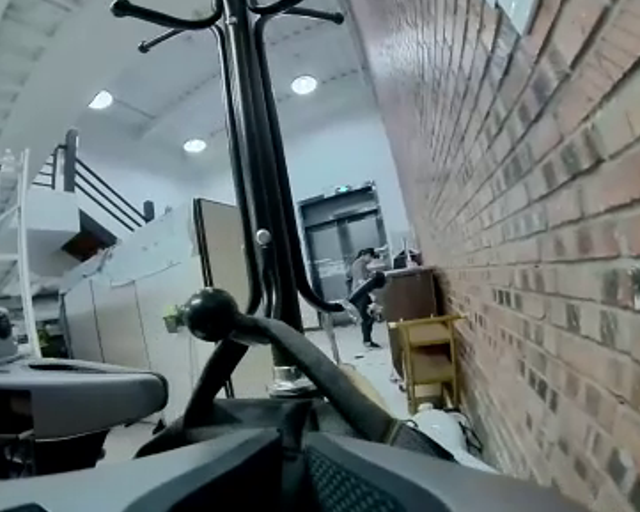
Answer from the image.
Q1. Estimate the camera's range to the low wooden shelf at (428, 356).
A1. Around 147.2 cm

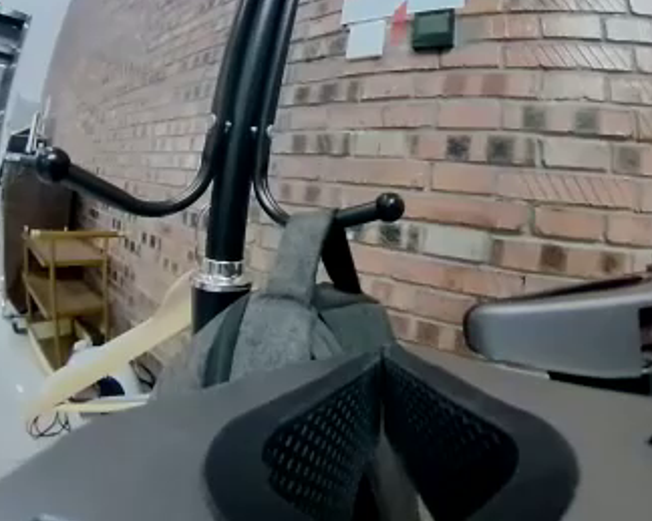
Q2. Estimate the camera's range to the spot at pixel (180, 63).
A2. Around 93.1 cm

